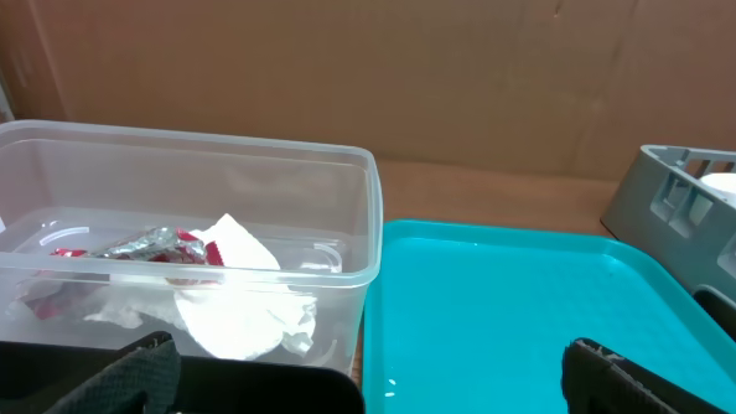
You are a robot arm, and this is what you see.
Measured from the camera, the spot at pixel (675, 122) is 58.7 cm away.
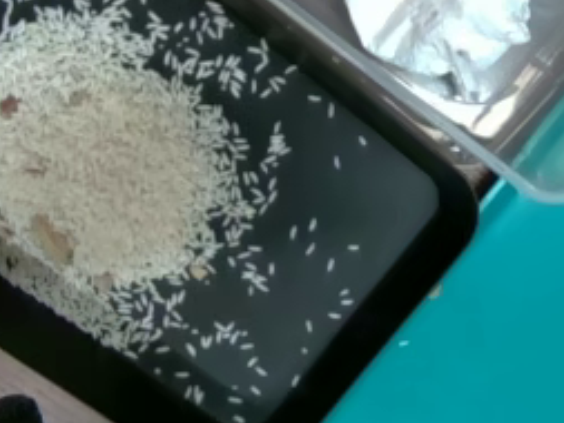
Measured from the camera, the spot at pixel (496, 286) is 36.8 cm away.
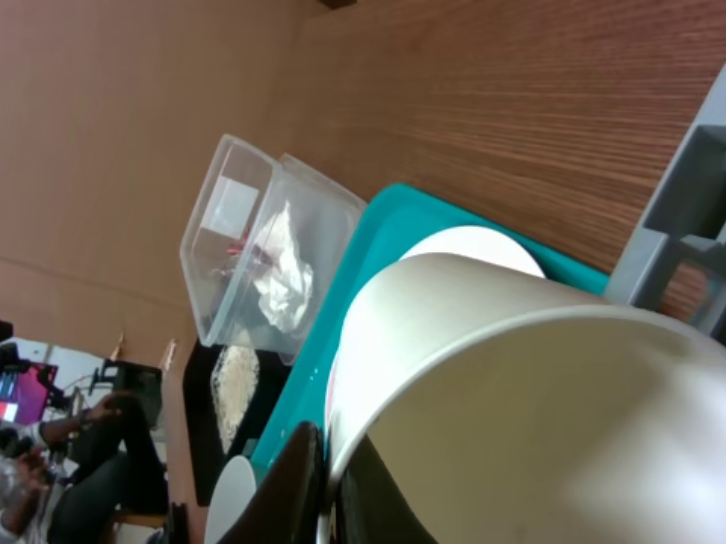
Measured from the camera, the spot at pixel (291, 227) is 45.2 cm away.
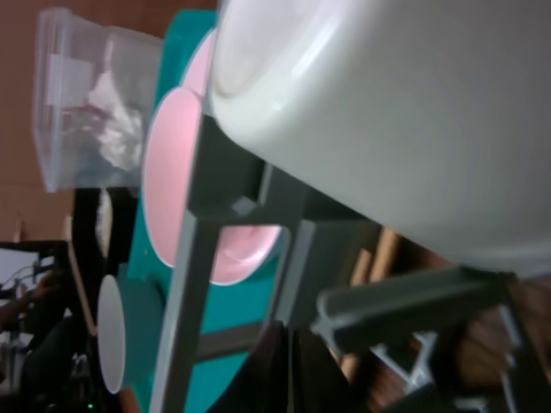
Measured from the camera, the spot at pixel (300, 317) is 14.5 cm away.
